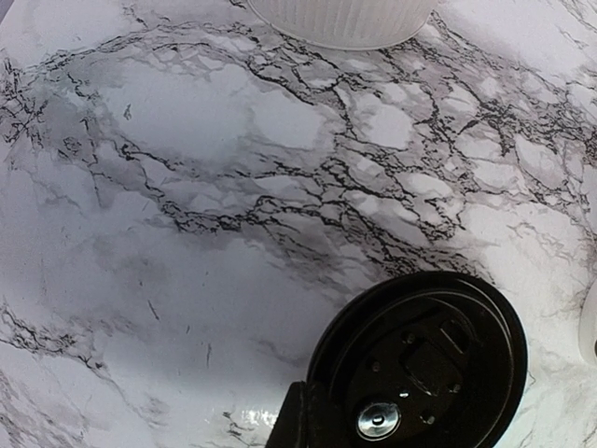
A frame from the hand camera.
Between the surface at (76,84) and the surface at (99,46), what's the distance?
About 25 mm apart.
What depth would a depth sensor at the camera report for the surface at (99,46)?
Estimated at 130 mm.
Estimate depth: the surface at (475,229).
Depth: 130 mm.
Depth to the surface at (76,84), please.
128 mm or so.
What's the camera's distance to the surface at (396,308)?
It's roughly 110 mm from the lens.
Let me know the depth of the surface at (159,113).
128 mm, roughly.
Give me the direct distance from the surface at (475,229) to the surface at (154,172).
Around 146 mm.
Find the distance between the surface at (154,172) and the camera.
About 126 mm.
